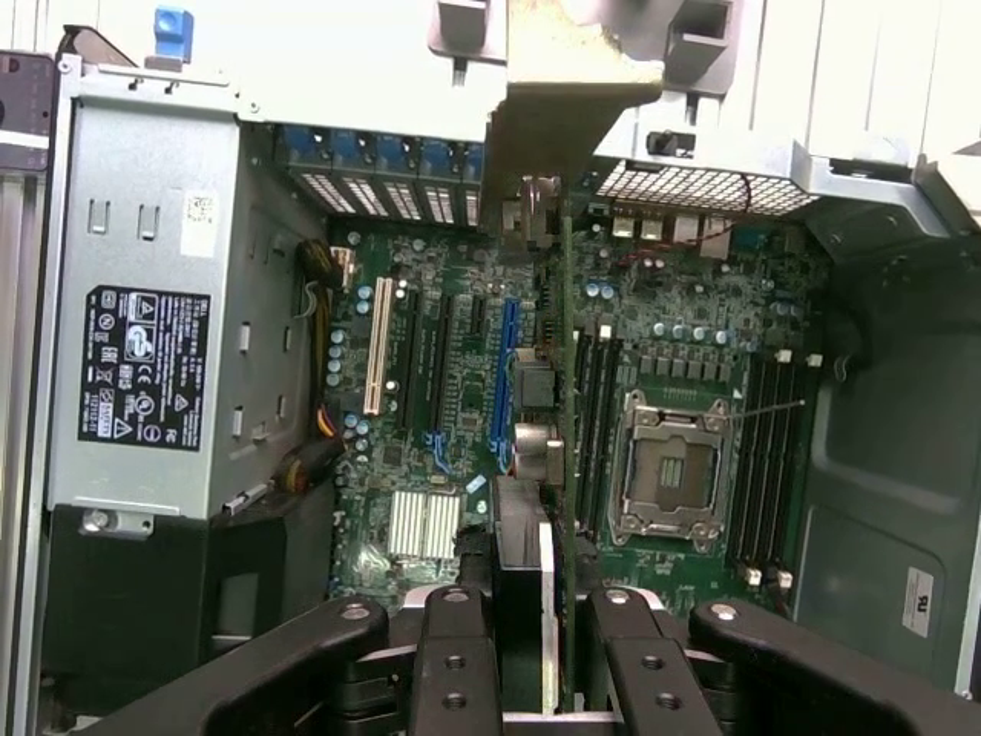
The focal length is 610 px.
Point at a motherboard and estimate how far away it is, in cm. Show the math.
Position in the image: (696, 351)
Edges: (329, 408), (810, 416)
Size in the image = √((810 − 329)² + (416 − 408)²) = 481 px
Physical size ≈ 31.5 cm
Distance = focal length × physical size ÷ size in the image = 610 × 31.5 ÷ 481 = 39.9 cm
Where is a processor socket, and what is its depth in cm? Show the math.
Position in the image: (672, 451)
Edges: (664, 535), (676, 410)
Size in the image = √((676 − 664)² + (535 − 410)²) = 126 px
Physical size ≈ 8.3 cm
Distance = focal length × physical size ÷ size in the image = 610 × 8.3 ÷ 126 = 40.2 cm
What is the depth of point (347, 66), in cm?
40.0
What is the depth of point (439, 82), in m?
0.40
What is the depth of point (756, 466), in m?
0.40
